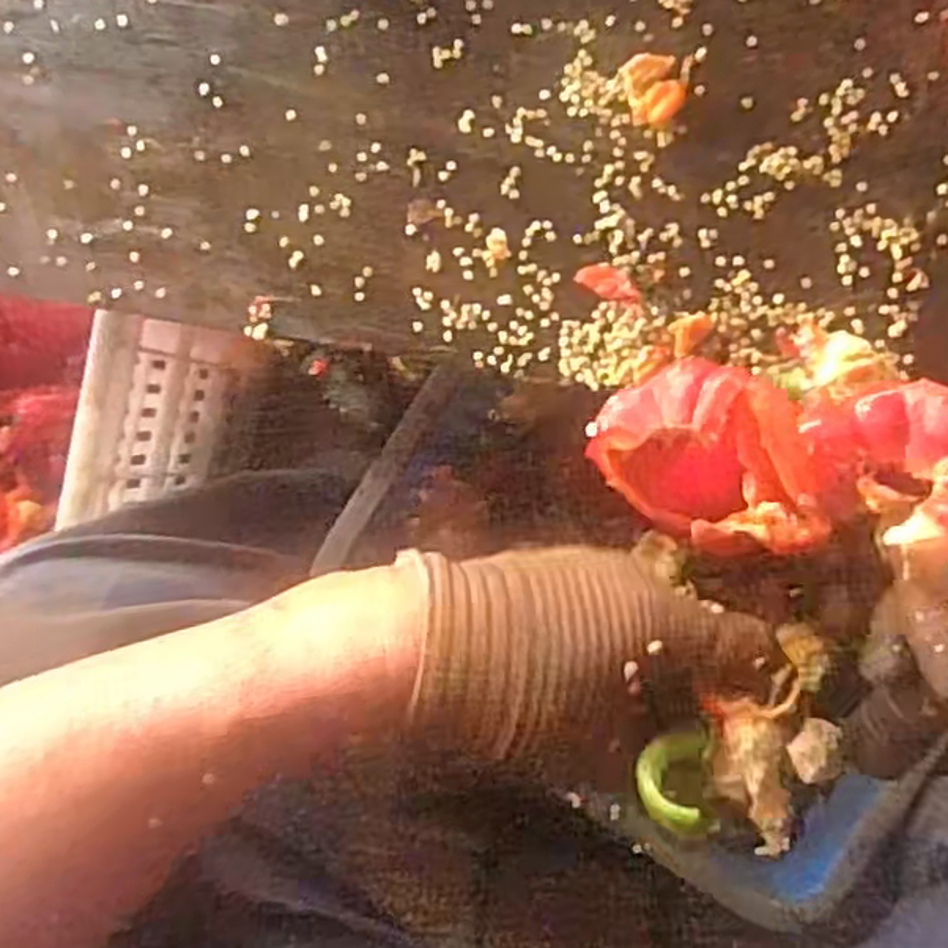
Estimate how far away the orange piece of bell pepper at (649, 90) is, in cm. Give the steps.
Endpoints: (653, 53), (653, 128)
Real size ≈ 3.5 cm
Size in the image = 128 - 53 = 75 px
Focal length ≈ 970 px
Distance from the camera = focal length * real size / size in the image = 970 * 3.5 / 75 = 45.3 cm
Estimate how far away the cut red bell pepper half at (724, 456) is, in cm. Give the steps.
Endpoints: (587, 457), (817, 459)
Real size ≈ 7.9 cm
Size in the image = sqrt((817 - 587)^2 + (459 - 457)^2) = 230 px
Distance from the camera = focal length * real size / size in the image = 970 * 7.9 / 230 = 33.3 cm
